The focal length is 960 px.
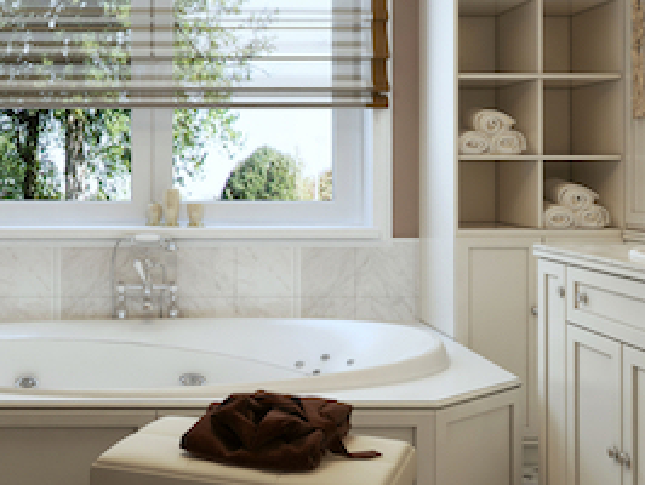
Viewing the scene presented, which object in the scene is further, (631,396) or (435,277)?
(435,277)

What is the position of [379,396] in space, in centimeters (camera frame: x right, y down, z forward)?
(15, 43, 285)

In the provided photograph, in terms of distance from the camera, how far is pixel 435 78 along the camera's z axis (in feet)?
12.6

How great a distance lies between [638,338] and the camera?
8.21 ft

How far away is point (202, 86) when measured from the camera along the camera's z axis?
388 centimetres

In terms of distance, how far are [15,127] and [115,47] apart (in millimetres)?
552

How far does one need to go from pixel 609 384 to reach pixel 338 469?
0.87 meters

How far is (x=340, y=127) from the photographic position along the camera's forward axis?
4.12m

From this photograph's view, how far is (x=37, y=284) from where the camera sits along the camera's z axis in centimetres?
379

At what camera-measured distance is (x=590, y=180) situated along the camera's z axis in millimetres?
4015

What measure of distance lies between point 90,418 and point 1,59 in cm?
176

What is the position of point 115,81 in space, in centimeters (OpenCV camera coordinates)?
(-85, -66, 381)

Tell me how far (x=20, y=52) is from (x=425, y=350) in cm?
197

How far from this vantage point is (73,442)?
266 cm

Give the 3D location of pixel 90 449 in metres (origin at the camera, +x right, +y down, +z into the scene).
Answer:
(-0.65, 0.58, 2.67)

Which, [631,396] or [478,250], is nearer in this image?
[631,396]

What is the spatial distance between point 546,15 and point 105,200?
196 centimetres

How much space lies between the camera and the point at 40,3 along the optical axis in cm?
375

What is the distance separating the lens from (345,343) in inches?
145

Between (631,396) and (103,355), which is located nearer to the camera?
(631,396)

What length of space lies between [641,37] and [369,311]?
4.75 ft
